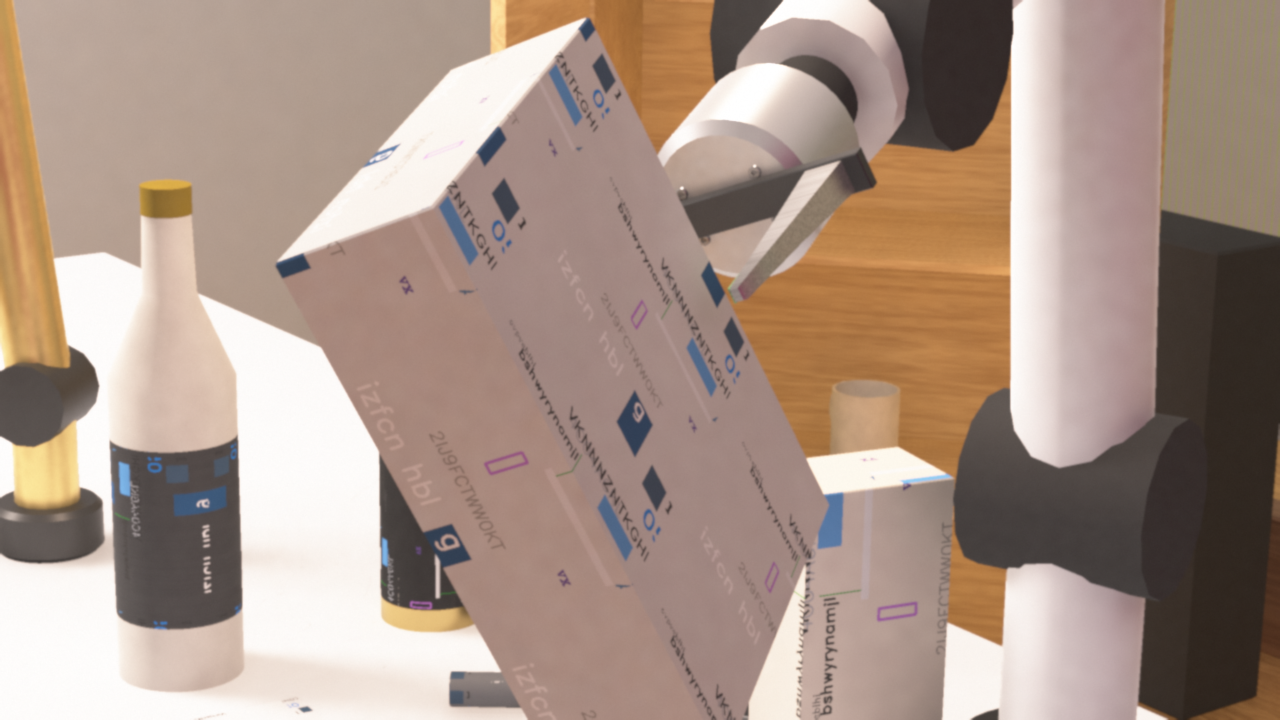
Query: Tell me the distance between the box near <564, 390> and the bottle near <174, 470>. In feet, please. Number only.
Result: 2.4
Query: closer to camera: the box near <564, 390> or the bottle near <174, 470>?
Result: box
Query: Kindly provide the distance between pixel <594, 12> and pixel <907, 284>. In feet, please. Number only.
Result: 1.7
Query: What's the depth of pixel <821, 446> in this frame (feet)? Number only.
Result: 9.5
